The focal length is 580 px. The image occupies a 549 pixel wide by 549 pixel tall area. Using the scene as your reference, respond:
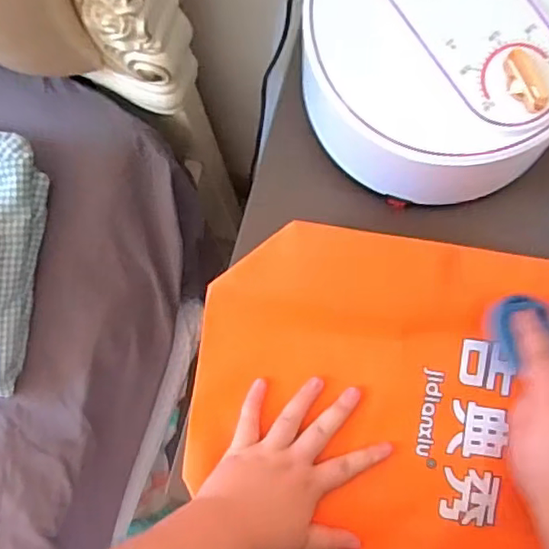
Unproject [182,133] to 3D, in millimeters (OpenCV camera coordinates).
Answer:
(-119, -175, 816)

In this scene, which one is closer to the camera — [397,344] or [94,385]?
[397,344]

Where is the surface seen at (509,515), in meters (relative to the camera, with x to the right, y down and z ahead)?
(0.181, 0.185, 0.416)

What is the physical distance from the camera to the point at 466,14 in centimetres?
41.0

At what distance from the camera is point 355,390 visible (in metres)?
0.446

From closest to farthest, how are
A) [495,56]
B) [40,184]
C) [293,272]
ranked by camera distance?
[495,56] < [293,272] < [40,184]

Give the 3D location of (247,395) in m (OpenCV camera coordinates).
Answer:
(-0.021, 0.097, 0.450)

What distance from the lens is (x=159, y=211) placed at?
742 millimetres

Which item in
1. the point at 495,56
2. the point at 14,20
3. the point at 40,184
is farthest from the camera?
the point at 40,184

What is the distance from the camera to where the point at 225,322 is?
0.454m

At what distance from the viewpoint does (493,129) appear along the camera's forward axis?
0.394 m

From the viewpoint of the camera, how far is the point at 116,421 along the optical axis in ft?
2.471

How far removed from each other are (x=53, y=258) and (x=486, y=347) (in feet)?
1.635

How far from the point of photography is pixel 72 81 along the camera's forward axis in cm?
74.0

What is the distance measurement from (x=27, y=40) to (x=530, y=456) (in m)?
0.597

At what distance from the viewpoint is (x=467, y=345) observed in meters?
0.457

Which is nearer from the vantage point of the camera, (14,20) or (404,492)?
(404,492)

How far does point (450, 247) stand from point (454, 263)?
13 mm

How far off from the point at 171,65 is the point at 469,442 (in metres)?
0.483

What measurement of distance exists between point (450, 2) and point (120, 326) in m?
0.500

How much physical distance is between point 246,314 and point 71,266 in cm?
33.1

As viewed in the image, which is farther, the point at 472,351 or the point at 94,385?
the point at 94,385

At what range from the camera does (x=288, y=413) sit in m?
0.440
